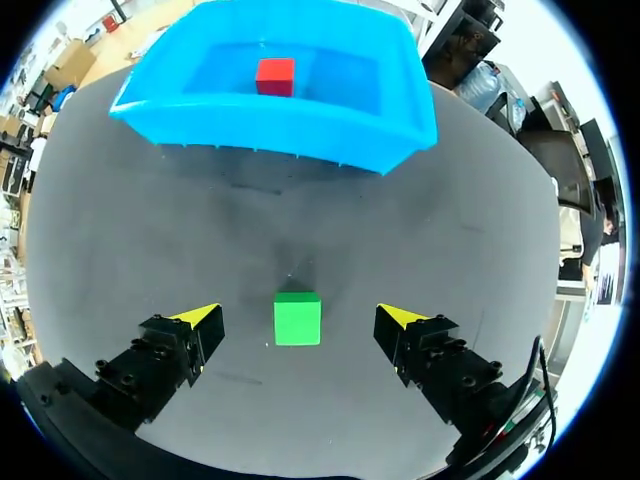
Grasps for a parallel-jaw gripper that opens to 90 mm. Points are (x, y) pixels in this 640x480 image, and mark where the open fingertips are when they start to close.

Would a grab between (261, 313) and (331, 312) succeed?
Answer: Yes

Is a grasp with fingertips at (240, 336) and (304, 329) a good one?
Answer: No

